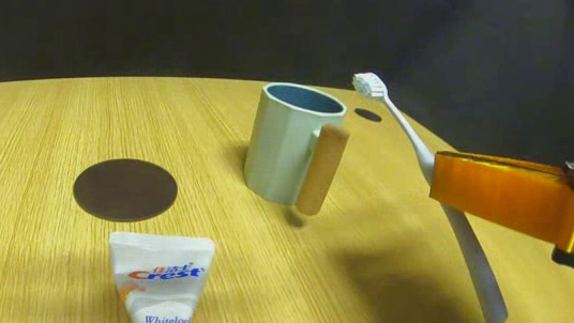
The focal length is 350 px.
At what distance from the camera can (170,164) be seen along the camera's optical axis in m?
0.32

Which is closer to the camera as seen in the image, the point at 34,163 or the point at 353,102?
the point at 34,163

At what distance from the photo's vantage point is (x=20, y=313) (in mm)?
139

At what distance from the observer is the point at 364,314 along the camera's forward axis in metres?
0.23

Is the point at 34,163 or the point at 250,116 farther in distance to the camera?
the point at 250,116

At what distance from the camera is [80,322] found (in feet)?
0.51

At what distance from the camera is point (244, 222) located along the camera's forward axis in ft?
0.92

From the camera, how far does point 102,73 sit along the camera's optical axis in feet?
1.51

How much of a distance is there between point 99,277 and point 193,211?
10.4cm

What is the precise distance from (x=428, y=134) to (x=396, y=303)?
0.52 m

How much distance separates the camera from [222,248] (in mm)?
248

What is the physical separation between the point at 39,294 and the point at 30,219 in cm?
7.9

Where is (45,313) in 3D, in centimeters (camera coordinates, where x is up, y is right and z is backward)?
(-10.7, -13.8, -14.8)

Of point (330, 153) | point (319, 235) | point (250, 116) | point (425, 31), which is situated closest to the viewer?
point (330, 153)

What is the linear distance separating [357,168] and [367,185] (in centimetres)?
3.6

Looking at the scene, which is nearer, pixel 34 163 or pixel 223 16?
pixel 34 163

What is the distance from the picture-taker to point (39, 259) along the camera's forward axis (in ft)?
0.59

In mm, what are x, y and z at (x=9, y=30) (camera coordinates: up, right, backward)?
(229, -361, -331)

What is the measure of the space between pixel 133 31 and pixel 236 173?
0.991ft

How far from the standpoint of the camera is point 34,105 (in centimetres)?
35.0

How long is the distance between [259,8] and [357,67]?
25.8cm

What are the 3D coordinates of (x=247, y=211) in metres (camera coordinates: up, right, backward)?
(-0.049, -0.033, -0.295)

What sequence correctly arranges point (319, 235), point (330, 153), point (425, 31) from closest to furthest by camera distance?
point (330, 153), point (319, 235), point (425, 31)
